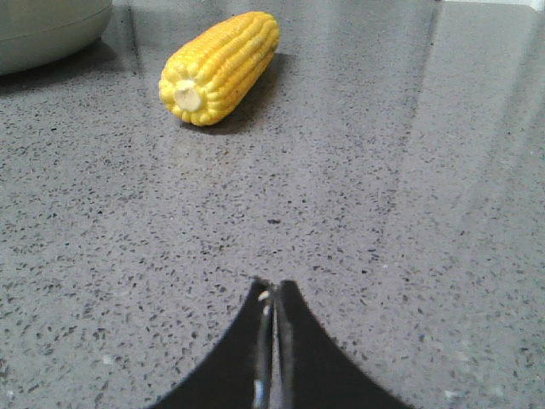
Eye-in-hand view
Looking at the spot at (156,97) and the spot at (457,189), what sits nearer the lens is the spot at (457,189).
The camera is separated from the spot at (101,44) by 39.5 cm.
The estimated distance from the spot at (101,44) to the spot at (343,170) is 28.5 cm.
